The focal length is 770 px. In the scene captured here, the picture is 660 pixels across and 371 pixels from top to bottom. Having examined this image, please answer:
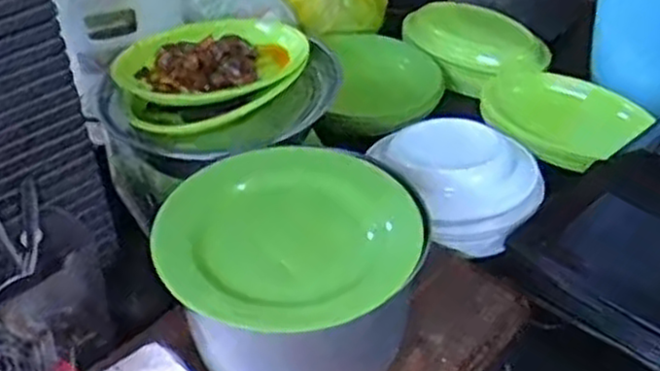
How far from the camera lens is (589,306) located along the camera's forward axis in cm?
76.0

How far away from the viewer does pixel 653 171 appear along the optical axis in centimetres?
86.7

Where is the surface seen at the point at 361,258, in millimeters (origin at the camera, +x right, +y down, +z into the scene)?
(27, 62, 648)

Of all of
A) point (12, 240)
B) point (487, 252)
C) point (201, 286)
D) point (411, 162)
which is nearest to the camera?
point (201, 286)

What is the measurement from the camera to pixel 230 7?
115.1 centimetres

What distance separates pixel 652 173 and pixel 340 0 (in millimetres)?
540

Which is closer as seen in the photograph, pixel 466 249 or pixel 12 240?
pixel 12 240

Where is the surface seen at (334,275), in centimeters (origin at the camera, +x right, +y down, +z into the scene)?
(0.4, 7.5, 63.5)

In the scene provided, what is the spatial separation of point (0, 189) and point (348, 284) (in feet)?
1.040

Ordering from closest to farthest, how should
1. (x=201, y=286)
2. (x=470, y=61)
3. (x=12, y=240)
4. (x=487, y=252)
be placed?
(x=201, y=286)
(x=12, y=240)
(x=487, y=252)
(x=470, y=61)

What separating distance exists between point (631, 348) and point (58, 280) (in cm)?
55.0

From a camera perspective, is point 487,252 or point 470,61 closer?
point 487,252

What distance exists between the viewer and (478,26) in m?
1.145

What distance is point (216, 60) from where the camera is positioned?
35.19 inches

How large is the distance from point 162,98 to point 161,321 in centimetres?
24.1

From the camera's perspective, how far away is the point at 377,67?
3.635 feet

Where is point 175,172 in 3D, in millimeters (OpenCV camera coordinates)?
(-177, -14, 889)

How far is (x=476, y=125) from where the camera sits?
0.923m

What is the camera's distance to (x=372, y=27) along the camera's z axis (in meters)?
1.188

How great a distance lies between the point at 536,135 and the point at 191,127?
43.7 centimetres

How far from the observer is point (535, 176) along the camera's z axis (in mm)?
936

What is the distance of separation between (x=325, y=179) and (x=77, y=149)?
232 mm

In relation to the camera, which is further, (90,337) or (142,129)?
(142,129)
